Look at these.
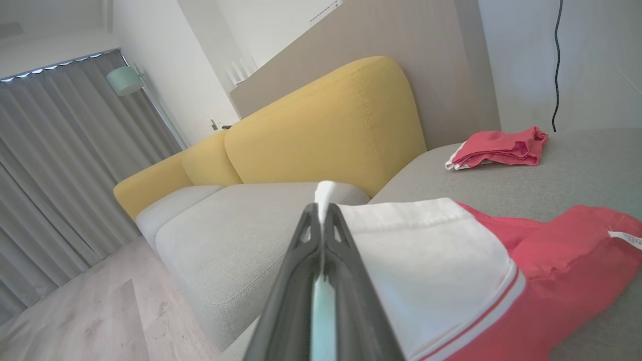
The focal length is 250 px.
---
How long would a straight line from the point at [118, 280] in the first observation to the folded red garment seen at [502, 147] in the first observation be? 253 centimetres
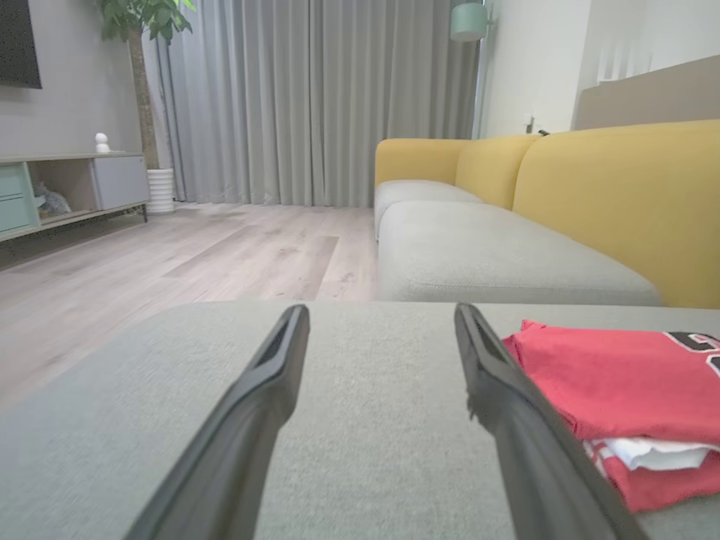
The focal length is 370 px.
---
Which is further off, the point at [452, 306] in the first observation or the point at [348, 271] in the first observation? the point at [452, 306] in the first observation
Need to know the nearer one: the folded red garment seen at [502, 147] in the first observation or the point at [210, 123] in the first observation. the folded red garment seen at [502, 147] in the first observation
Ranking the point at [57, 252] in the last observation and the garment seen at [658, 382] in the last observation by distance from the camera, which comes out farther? the point at [57, 252] in the last observation
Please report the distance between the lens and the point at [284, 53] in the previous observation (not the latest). 118 centimetres
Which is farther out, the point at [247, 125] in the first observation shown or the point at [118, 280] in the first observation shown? the point at [118, 280] in the first observation shown
